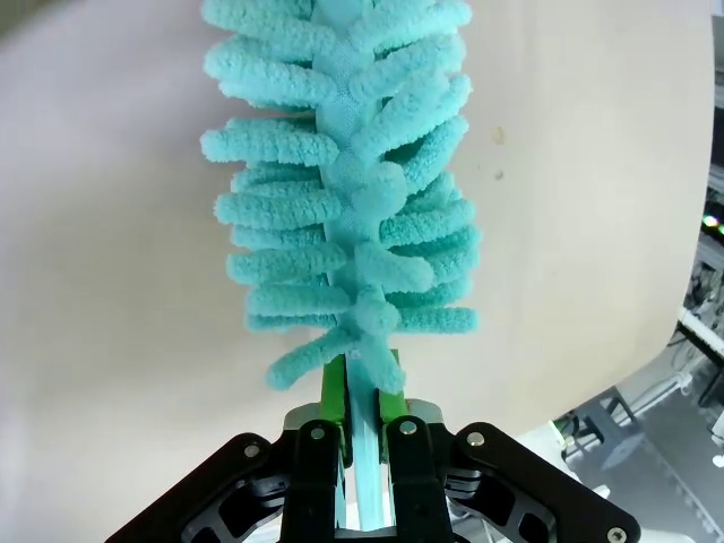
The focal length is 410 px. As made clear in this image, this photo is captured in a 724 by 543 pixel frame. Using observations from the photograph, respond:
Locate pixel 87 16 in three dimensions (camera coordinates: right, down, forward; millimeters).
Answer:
(-114, -108, 116)

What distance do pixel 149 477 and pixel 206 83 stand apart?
275 millimetres

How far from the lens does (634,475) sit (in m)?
2.131

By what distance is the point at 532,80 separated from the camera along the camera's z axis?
0.181 meters

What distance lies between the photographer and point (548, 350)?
0.291 meters

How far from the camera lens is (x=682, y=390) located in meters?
2.456

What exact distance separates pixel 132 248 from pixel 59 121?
0.071 meters

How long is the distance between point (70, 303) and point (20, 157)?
0.080 metres

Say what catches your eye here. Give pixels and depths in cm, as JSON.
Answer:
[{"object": "duster", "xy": [344, 192], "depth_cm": 10.5}]

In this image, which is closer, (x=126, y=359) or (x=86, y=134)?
(x=86, y=134)

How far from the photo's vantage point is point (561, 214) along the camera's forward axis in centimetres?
22.9

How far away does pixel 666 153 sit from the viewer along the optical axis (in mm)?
226

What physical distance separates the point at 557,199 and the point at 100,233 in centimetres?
24.6

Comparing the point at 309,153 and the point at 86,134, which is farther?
the point at 86,134

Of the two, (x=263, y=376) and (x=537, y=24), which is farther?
(x=263, y=376)

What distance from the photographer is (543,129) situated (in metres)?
0.196

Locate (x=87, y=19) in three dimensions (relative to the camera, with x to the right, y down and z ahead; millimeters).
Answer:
(-114, -107, 117)

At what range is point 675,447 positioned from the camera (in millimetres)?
2133
